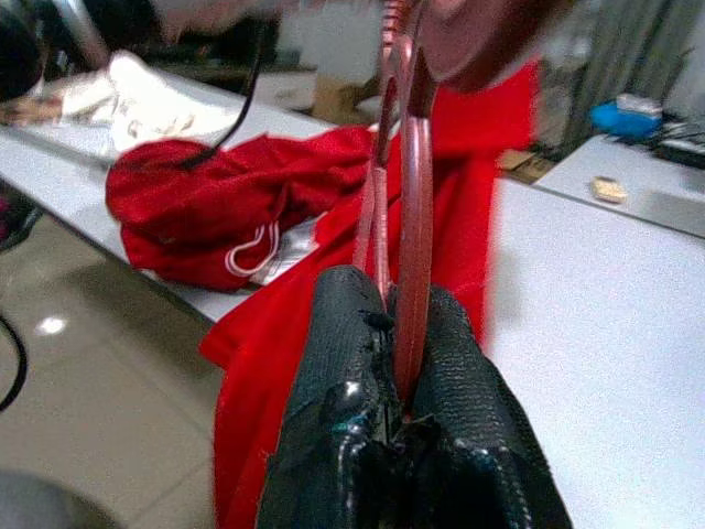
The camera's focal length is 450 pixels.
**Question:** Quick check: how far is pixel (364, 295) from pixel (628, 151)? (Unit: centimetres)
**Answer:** About 132.1 centimetres.

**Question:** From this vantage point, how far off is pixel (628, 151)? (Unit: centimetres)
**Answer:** About 114.9 centimetres.

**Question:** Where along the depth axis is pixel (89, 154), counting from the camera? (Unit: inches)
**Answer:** About 29.9 inches.

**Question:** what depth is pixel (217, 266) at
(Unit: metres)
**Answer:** About 0.456 metres.

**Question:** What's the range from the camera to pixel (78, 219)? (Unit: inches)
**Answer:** About 22.1 inches.

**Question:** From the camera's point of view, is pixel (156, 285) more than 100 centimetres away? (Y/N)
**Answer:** N.

